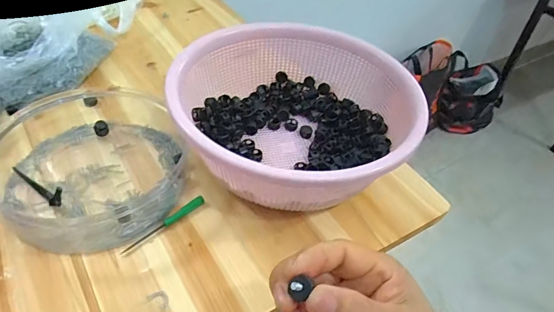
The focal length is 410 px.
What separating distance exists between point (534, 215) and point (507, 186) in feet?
2.238

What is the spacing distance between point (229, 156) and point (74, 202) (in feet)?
0.628

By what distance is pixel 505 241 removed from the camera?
133.5 cm

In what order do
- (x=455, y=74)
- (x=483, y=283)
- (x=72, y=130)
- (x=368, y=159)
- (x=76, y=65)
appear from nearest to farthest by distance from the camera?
(x=368, y=159) < (x=72, y=130) < (x=76, y=65) < (x=483, y=283) < (x=455, y=74)

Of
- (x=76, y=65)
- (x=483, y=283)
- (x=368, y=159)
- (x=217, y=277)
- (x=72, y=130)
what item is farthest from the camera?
(x=483, y=283)

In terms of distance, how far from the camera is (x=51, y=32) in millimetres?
570

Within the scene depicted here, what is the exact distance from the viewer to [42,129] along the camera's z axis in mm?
517

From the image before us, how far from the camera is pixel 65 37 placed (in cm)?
58.2

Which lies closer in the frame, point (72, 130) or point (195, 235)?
point (195, 235)

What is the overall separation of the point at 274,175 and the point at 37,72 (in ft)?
1.251

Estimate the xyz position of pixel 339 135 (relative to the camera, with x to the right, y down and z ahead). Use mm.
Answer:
(82, -27, 532)

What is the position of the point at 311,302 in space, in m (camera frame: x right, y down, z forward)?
(0.018, 0.078, 0.218)

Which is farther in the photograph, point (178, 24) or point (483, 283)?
point (483, 283)

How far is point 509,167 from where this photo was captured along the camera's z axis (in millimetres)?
1912

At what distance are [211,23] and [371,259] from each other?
23.83 inches

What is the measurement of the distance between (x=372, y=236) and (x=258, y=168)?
0.546 ft

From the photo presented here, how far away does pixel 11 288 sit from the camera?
1.213ft

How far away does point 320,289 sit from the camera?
221 millimetres

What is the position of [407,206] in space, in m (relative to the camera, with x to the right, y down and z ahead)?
(0.151, 0.059, 0.478)

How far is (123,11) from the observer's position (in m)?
0.664

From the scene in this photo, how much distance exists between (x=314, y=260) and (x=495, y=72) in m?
2.010

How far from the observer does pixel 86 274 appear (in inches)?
15.18

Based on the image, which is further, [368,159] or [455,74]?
[455,74]
